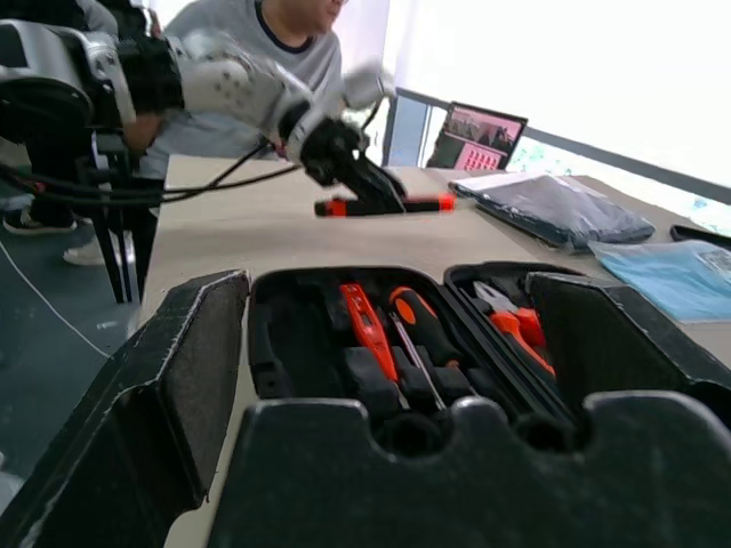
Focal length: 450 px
The estimated depth of the spot at (x=685, y=163) from the camera is 80.5 cm.
Of the pair the spot at (x=358, y=397) and the spot at (x=110, y=66), the one farther out is the spot at (x=110, y=66).
From the viewpoint of this photo, the spot at (x=623, y=236) is 56.6 cm away.
Relative to the camera, the spot at (x=539, y=368) sits at a depth of 26.4 cm.
Seen from the camera, the spot at (x=316, y=357) lies at a depth of 28.1 cm.
From the viewpoint of this photo, the spot at (x=448, y=127) is 112.5 cm away.
The distance from the spot at (x=316, y=357) to the spot at (x=685, y=163) is 84.2 cm.
